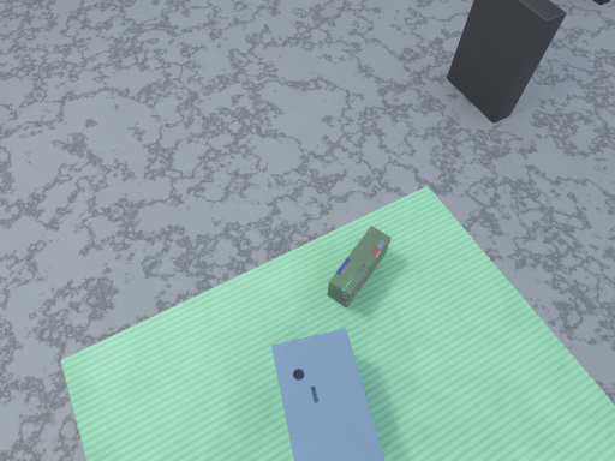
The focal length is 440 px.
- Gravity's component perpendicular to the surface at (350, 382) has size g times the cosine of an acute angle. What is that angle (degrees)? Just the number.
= 0
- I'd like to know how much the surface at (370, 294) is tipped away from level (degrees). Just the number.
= 0
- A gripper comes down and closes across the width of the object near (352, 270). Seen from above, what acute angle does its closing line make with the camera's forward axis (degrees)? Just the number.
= 54
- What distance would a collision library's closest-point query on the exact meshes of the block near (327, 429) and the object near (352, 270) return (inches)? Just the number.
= 2
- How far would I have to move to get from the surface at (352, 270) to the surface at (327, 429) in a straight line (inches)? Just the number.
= 8
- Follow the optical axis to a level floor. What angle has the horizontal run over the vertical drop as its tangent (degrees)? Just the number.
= 31
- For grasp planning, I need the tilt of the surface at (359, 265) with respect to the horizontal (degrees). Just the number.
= 1
